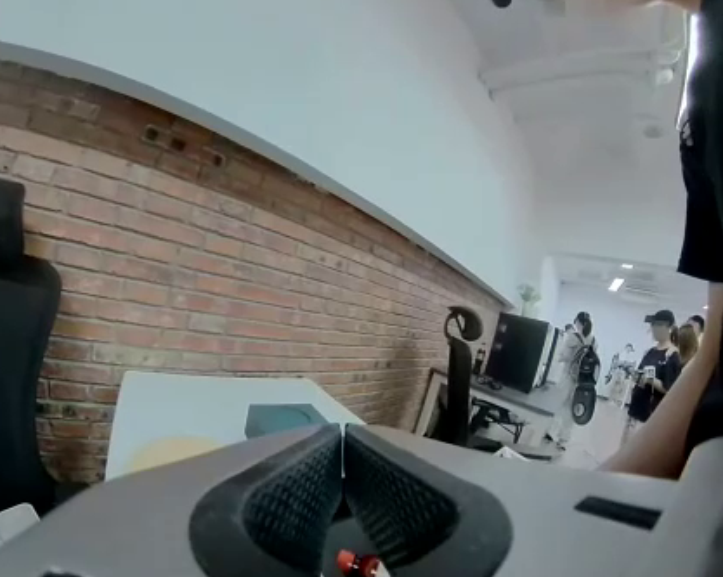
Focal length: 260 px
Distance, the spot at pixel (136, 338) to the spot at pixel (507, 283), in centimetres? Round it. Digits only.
268
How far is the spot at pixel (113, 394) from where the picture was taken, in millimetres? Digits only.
509
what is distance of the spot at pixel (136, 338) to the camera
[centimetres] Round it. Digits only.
55
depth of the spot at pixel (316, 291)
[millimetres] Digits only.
971
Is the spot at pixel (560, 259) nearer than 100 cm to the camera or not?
No.
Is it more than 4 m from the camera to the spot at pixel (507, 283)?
No.
